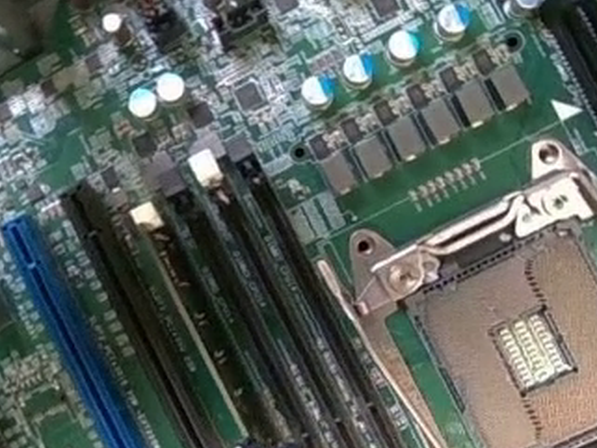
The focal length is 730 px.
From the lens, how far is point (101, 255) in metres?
0.203

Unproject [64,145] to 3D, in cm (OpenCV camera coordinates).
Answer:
(-7.0, -2.3, 21.4)

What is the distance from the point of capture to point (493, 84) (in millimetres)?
207

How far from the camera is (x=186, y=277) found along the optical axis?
207mm

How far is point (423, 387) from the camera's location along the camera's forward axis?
210 mm

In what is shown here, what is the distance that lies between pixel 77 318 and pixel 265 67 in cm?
9.1

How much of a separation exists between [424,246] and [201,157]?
0.067 metres

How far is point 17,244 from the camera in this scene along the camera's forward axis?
0.667ft

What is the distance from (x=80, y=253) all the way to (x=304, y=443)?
86 millimetres

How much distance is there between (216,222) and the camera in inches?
8.39

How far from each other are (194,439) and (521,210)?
11.2 centimetres

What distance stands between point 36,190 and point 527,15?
0.149 meters

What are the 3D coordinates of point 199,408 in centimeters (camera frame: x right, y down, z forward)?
(-2.9, 5.4, 20.9)

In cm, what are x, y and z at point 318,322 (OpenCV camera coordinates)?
(0.5, 2.8, 20.6)

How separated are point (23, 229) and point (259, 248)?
6.9 centimetres

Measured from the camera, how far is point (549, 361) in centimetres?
21.1

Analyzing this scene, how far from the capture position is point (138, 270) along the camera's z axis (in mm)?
213

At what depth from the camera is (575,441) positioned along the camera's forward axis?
0.208m
